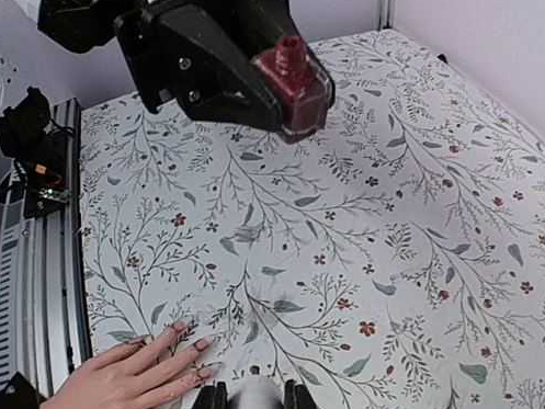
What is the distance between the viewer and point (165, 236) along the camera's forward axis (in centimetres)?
43.7

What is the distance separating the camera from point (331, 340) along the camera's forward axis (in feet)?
1.126

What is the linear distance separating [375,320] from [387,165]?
0.224m

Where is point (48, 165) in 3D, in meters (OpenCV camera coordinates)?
(-0.339, -0.061, 0.496)

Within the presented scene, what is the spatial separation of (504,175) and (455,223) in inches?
5.19

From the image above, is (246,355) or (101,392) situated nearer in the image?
(101,392)

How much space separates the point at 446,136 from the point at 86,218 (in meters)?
0.535

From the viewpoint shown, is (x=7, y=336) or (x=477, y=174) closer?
(x=7, y=336)

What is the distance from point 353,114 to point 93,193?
409mm

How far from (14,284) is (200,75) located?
40.3 centimetres

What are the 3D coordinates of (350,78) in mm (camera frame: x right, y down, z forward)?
(140, -224, 633)

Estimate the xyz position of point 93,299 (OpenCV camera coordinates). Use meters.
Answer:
(-0.204, 0.109, 0.384)

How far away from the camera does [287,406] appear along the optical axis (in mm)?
79

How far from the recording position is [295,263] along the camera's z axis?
40.3 centimetres

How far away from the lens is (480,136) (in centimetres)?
51.9

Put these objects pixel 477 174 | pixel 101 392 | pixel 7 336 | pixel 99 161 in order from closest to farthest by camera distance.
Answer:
pixel 101 392
pixel 7 336
pixel 477 174
pixel 99 161

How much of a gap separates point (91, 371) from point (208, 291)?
14.9cm

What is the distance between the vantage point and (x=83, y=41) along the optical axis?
0.252 metres

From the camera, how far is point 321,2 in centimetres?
74.2

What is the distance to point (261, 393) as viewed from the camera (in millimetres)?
85

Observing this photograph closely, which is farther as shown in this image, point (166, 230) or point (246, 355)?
point (166, 230)

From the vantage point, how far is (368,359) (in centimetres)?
32.8

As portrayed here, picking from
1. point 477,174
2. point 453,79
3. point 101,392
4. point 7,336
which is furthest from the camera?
point 453,79
